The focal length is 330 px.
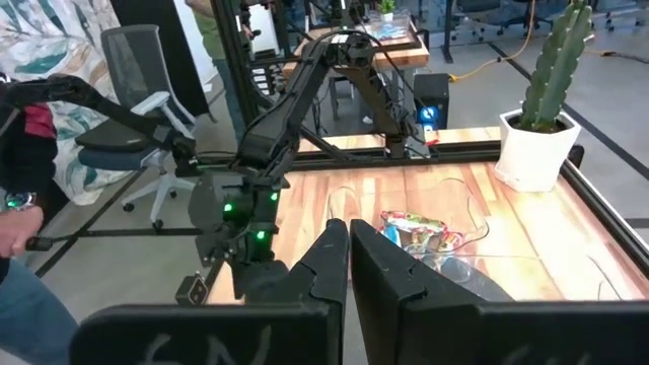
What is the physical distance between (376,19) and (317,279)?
2.564 m

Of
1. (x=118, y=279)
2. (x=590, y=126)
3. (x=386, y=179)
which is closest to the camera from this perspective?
(x=386, y=179)

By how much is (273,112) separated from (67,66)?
103.95 inches

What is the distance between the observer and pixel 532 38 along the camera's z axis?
4290mm

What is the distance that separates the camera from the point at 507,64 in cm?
366.7

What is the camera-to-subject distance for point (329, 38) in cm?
56.7

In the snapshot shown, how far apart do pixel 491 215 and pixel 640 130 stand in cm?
250.7

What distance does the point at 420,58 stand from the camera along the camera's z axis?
166.3 cm

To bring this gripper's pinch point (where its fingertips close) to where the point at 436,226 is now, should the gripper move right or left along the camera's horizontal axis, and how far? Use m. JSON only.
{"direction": "right", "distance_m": 0.212}

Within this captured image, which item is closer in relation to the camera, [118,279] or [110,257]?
[118,279]

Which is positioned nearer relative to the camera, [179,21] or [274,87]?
[274,87]

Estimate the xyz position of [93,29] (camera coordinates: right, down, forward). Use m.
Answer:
(-1.768, -1.151, 2.524)

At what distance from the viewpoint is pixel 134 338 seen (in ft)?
0.110

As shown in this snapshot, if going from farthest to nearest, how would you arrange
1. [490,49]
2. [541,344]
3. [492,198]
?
[490,49], [492,198], [541,344]

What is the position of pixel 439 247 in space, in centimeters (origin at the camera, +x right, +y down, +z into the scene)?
(21.6, 12.7, 60.7)

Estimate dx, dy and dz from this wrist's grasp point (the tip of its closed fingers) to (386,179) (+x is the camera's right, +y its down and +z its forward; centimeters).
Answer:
(15.0, -1.6, 71.9)

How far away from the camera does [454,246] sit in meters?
0.607

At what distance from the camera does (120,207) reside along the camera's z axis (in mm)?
2393

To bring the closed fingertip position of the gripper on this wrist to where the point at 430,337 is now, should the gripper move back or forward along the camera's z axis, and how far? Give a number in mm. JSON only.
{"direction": "back", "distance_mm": 60}

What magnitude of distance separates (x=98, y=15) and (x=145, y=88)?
3.614 feet

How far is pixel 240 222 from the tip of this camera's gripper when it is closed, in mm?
366

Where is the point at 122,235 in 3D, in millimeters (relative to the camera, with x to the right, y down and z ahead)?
(-1296, 368, 2120)

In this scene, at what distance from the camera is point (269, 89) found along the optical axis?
1.950 m

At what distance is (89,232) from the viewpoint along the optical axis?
7.194ft

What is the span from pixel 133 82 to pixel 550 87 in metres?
2.243

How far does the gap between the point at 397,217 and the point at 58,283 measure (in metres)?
2.086

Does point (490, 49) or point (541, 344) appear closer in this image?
point (541, 344)
